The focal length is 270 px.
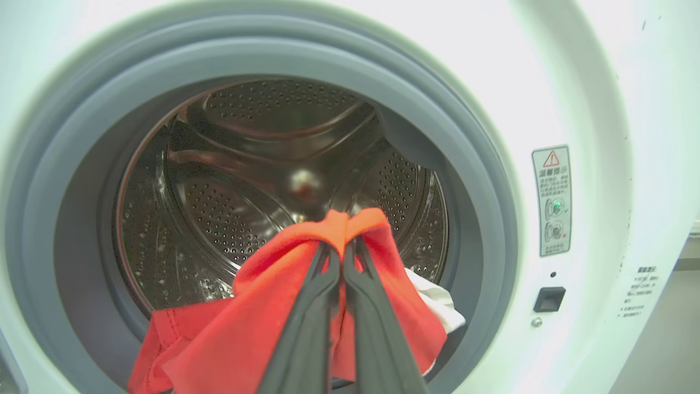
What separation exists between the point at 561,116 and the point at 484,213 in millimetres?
73

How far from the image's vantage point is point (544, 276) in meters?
0.201

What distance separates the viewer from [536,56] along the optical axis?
143 mm

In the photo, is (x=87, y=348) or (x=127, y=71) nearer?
(x=127, y=71)

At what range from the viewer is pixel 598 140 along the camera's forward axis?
0.153 meters

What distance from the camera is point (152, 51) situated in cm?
12.3

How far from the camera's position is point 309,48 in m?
0.128

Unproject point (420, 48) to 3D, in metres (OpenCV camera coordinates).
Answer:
(0.036, -0.085, 0.137)

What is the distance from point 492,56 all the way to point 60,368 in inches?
13.92

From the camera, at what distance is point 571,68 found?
139 mm

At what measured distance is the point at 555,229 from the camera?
183mm

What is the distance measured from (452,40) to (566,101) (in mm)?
77

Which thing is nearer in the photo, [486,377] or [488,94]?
[488,94]

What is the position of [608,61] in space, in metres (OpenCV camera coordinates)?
(0.137, -0.080, 0.135)

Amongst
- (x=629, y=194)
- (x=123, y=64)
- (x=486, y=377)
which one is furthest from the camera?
(x=486, y=377)

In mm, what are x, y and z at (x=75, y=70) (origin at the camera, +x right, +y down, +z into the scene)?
(-132, -67, 118)

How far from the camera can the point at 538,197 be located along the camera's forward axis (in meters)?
0.181

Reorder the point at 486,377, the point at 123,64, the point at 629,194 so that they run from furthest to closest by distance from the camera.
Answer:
the point at 486,377 > the point at 629,194 > the point at 123,64

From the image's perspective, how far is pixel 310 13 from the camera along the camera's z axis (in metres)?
0.124

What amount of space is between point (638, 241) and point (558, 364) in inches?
4.68

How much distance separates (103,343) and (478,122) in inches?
12.69

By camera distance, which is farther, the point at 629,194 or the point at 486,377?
the point at 486,377

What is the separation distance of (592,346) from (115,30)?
0.388 m
